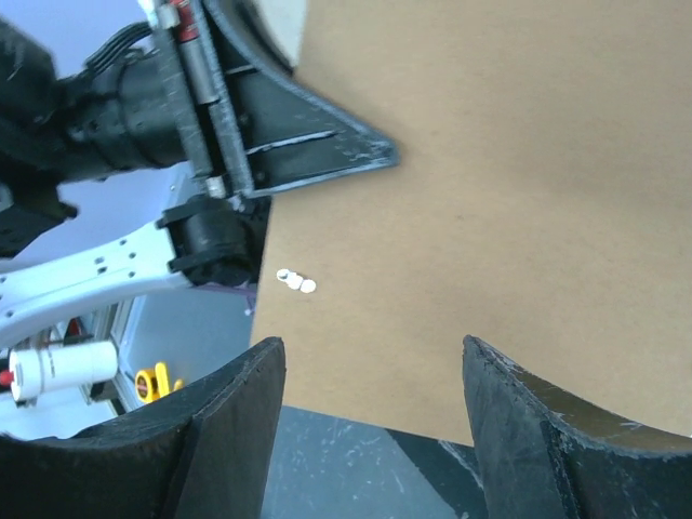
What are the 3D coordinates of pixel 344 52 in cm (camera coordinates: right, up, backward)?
(0.0, 11.2, -25.5)

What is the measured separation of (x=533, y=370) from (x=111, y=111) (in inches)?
11.32

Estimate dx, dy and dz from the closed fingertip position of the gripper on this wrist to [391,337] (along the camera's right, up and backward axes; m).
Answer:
(0.021, -0.022, -0.150)

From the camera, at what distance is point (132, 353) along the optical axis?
2.986ft

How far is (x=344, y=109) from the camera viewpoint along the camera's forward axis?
0.261m

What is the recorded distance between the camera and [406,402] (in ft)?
1.011

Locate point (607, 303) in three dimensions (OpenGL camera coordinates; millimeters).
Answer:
(162, -27, -280)

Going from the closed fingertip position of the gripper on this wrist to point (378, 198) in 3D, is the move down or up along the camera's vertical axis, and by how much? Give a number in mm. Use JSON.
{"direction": "up", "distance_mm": 64}

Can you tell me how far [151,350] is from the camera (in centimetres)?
85.3

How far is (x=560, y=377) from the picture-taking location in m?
0.293

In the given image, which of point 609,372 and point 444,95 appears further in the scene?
point 609,372

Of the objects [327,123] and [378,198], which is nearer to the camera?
[327,123]

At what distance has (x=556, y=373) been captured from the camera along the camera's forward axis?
0.293 meters

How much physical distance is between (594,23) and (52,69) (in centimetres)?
28.1

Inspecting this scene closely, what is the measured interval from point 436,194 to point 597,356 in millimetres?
149

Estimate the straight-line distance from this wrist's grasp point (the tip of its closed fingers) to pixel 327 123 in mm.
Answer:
143

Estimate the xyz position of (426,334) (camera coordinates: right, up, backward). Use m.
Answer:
(0.051, -0.048, -0.295)

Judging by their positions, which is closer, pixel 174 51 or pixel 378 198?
pixel 174 51

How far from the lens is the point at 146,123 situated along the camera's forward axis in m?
0.251

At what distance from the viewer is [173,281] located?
469 mm

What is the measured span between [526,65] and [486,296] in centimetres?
13.4

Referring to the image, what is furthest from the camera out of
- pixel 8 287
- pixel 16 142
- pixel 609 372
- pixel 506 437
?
pixel 8 287

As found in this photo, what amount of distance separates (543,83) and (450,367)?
0.583 feet

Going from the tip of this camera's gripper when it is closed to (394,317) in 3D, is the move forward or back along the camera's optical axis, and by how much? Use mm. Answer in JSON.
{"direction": "forward", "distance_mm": 146}

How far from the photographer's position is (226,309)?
684 mm

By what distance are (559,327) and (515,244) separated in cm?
6.2

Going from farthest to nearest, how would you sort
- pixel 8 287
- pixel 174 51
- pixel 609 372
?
pixel 8 287
pixel 609 372
pixel 174 51
